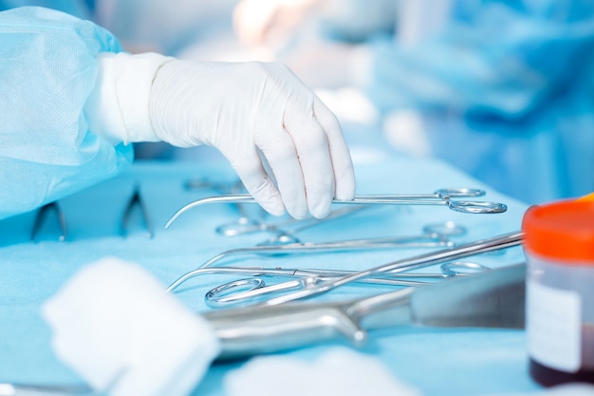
I'd like to know the distance between the surgical scissors at [379, 199] and the white latex glove at [232, 124]. No need to be exact. Roughly 106 millimeters.
What's the depth of the surgical scissors at [379, 199] in this frame? No need to be exact. The depth is 641 millimeters.
How far do you reckon the spot at [326, 261] is from the spot at [31, 99]? No need to be exact. Roughly 217 millimeters.
How far away does the spot at [329, 136] sit from the point where this was shot? No need to be exact. It's roughly 655 millimeters from the lens.
Check: the spot at [326, 261] nearer than 1000 millimeters to camera? yes
What's the camera depth reading for the white latex glove? No need to be exact. 648 millimeters from the camera.
